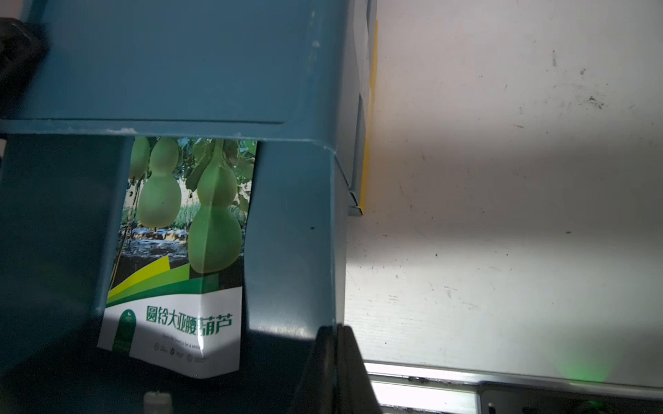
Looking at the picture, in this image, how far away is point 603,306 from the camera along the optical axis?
23.9cm

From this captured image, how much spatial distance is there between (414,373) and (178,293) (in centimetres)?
25.5

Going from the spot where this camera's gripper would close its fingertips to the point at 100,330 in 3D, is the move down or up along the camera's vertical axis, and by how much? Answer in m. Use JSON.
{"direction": "down", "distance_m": 0.032}

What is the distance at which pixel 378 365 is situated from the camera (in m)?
0.271

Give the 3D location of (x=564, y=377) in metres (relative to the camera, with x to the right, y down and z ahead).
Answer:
(0.237, 0.163, 0.236)

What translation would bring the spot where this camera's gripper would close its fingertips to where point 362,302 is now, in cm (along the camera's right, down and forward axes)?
(3.7, 6.0, 18.9)

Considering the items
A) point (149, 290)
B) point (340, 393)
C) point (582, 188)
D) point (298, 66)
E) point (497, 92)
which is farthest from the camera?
point (497, 92)

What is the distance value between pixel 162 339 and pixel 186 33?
167 millimetres

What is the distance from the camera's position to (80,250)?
0.161 metres

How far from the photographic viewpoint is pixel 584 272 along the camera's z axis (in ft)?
0.810

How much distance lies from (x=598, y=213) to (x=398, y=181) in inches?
8.35

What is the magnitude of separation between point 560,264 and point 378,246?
19.4cm

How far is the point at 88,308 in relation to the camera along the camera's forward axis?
0.166m

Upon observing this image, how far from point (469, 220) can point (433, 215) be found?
41 mm

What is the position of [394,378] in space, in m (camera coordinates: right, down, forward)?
(0.072, 0.185, 0.266)

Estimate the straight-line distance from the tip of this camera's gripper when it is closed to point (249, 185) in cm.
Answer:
10.9

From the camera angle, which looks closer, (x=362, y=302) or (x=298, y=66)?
(x=298, y=66)

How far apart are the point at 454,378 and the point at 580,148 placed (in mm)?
281

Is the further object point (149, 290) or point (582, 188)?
point (582, 188)

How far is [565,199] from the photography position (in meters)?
0.261

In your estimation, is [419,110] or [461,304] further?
[419,110]

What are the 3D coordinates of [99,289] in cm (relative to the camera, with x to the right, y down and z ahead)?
(-17.0, 5.7, 17.0)

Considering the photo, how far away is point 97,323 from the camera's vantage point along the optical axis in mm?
166

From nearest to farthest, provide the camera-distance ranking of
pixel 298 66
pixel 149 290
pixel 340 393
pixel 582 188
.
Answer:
pixel 340 393
pixel 298 66
pixel 149 290
pixel 582 188

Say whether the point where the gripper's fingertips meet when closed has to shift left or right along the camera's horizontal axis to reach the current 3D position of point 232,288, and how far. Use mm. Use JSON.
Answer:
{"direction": "left", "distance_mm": 67}

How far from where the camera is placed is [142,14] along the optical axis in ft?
0.326

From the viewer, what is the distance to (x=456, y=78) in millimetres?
307
